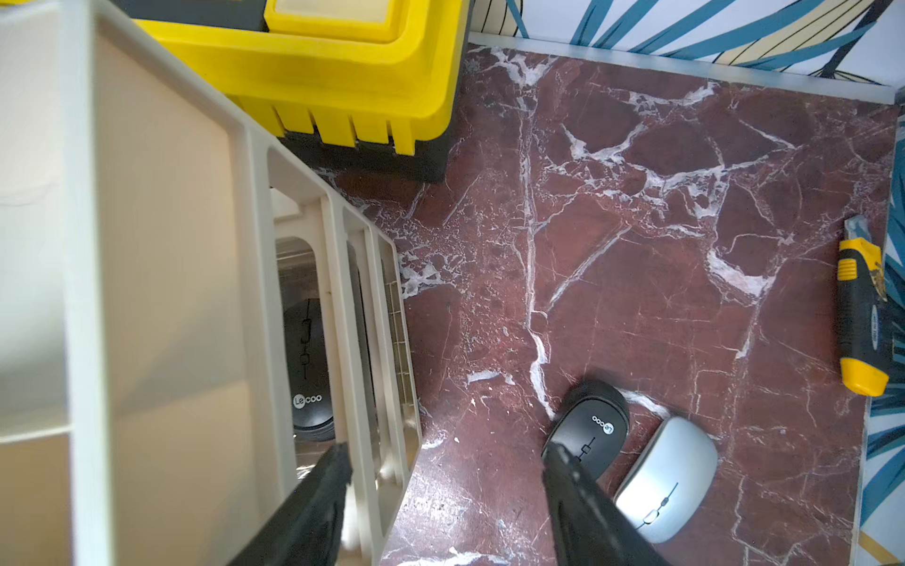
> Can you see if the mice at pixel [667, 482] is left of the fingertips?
No.
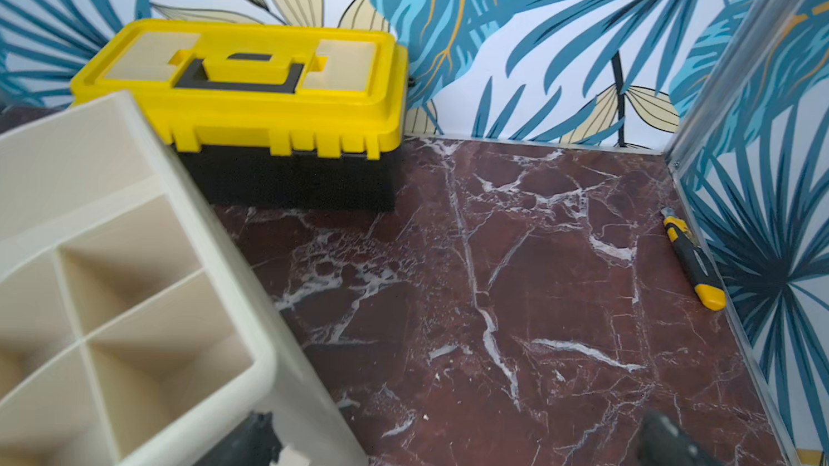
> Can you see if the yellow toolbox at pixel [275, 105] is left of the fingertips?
Yes.
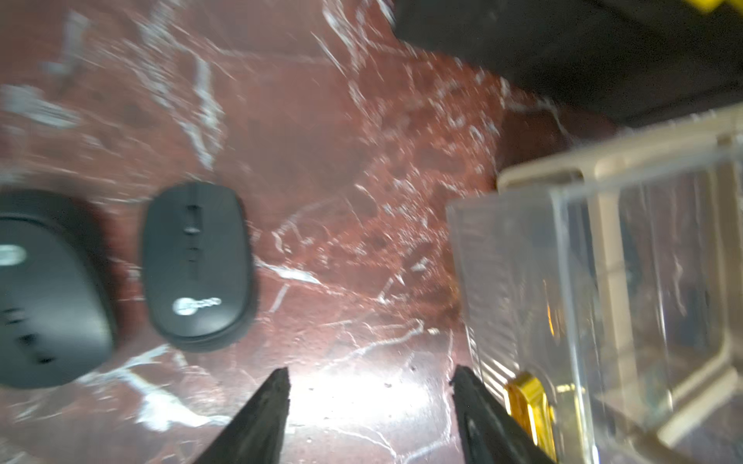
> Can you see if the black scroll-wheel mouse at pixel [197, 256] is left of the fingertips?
Yes.
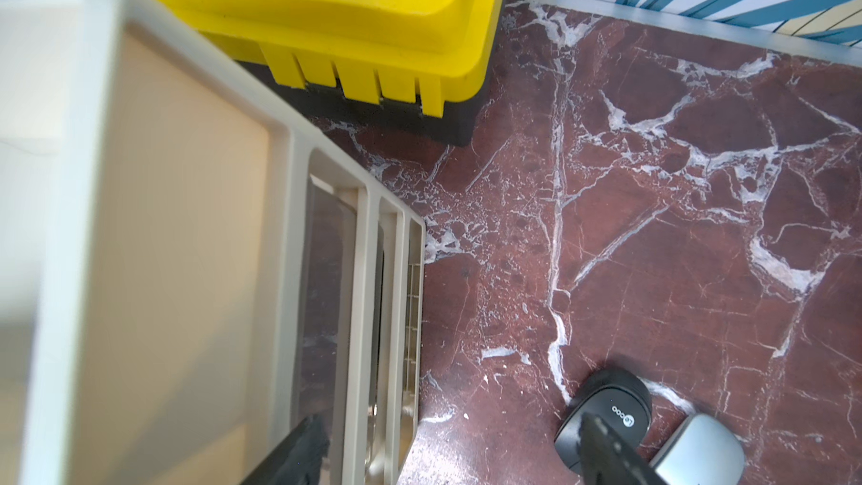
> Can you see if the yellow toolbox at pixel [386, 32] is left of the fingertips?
Yes.
